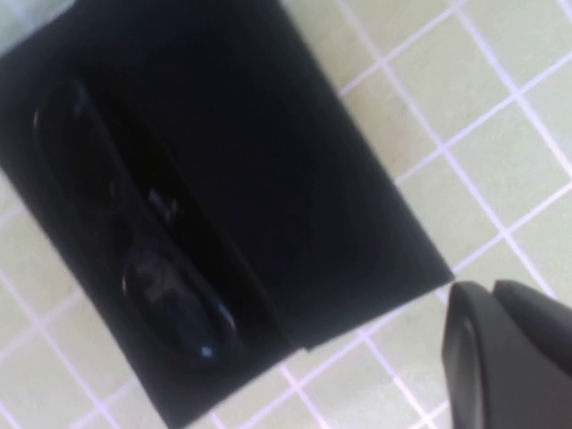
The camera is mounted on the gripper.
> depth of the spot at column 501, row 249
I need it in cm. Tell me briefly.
I'd estimate 25.7 cm.
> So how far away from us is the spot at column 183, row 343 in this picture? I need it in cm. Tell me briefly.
Depth: 22.3 cm.
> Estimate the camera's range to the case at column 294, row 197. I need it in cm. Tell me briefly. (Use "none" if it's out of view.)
Somewhere near 20.2 cm.
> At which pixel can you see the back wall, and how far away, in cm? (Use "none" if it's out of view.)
none
